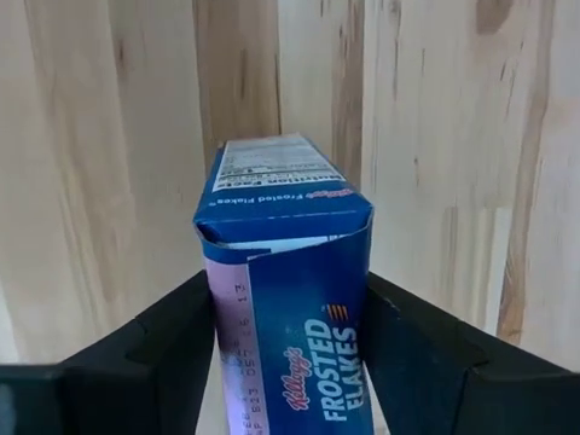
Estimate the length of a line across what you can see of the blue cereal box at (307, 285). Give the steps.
True span ≈ 3.4 cm
Endpoints: (209, 285), (365, 285)
Apparent span = 365 - 209 = 156 px
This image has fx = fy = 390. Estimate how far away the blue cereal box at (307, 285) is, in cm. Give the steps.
Distance from the camera = focal length * true span / apparent span = 390 * 3.4 / 156 = 8.5 cm
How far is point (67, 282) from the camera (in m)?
0.24
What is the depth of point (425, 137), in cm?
21.6
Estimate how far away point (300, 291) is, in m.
0.08
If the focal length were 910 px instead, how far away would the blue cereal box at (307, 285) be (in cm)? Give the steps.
Distance from the camera = focal length * true span / apparent span = 910 * 3.4 / 156 = 19.8 cm
